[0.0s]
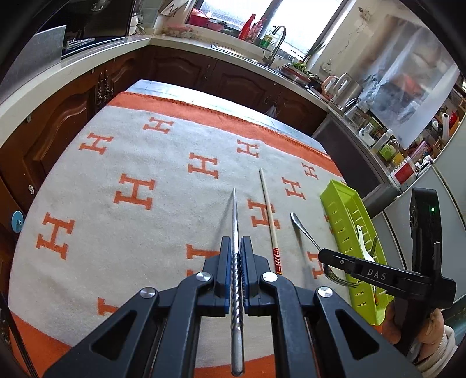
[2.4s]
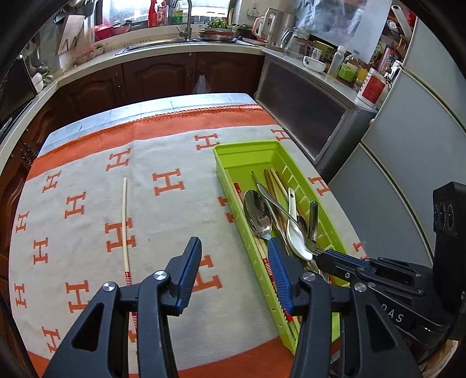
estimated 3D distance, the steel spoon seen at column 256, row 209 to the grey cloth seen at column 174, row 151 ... 18.4 cm.
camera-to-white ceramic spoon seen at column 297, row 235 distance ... 22.1 cm.
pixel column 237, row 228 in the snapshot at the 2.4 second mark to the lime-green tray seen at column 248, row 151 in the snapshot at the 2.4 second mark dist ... 12.8 cm.
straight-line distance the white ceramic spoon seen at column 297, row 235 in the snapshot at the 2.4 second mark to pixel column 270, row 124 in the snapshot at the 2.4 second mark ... 29.6 cm.
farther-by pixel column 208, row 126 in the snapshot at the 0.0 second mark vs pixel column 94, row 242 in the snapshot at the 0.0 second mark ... 20.2 cm.
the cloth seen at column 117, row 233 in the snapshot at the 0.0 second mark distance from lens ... 15.3 cm.
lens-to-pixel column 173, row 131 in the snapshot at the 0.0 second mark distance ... 28.6 cm.
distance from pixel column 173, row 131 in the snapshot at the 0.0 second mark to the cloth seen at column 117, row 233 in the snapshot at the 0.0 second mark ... 20.3 cm.
